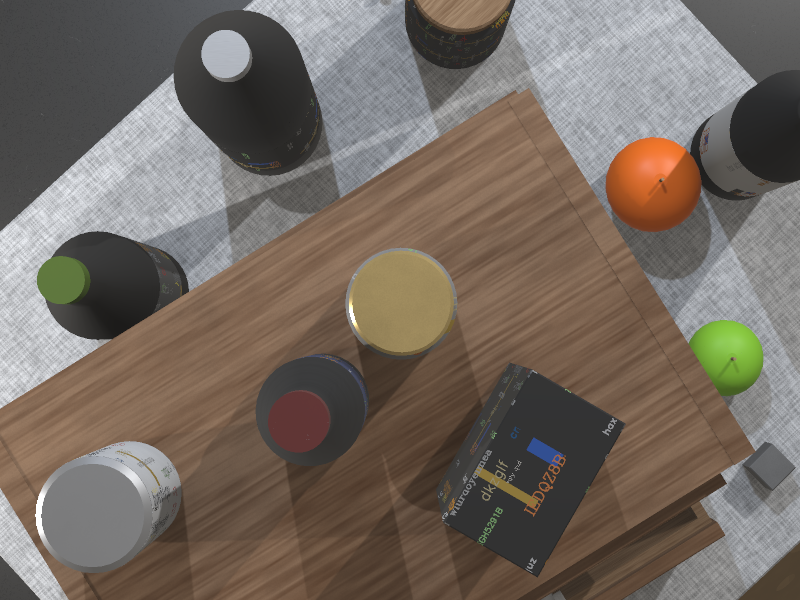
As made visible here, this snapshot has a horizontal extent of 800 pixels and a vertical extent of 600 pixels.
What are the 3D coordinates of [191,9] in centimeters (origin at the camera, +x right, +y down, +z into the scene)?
(-28.4, -39.6, 206.8)

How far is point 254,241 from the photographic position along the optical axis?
49.13 inches

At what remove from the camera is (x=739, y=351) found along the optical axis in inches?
46.86

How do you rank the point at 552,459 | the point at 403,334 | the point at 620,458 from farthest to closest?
the point at 620,458
the point at 403,334
the point at 552,459

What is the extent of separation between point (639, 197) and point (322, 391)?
0.467m

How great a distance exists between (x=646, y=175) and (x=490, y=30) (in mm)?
171

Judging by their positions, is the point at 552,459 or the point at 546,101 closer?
the point at 552,459

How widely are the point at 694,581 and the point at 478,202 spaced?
438 mm

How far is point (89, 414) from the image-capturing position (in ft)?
3.201

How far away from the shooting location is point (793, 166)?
1.048 meters

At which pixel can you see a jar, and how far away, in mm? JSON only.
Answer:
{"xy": [401, 303], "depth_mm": 882}

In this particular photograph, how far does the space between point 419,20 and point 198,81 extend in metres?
0.214

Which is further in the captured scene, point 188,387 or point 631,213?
point 631,213

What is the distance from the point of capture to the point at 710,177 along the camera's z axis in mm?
1205

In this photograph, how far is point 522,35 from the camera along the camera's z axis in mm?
1251

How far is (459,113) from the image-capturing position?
125.0cm

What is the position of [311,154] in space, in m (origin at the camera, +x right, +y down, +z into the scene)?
(-0.073, -0.120, 1.248)

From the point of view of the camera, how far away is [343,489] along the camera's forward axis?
0.975 meters
